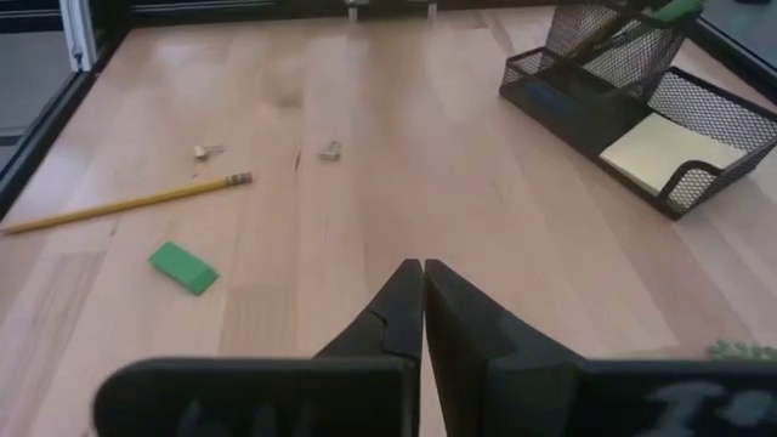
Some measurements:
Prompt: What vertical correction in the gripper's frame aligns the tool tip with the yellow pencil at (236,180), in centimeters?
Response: 3.3 down

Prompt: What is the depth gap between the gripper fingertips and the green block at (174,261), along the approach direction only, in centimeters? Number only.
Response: 15.1

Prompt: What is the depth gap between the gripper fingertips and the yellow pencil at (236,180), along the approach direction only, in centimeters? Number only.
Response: 22.4

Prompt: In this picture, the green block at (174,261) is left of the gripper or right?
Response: left

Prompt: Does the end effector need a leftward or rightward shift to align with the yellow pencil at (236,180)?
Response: left

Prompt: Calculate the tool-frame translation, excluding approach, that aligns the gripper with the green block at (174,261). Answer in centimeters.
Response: 16.1 left and 7.2 down

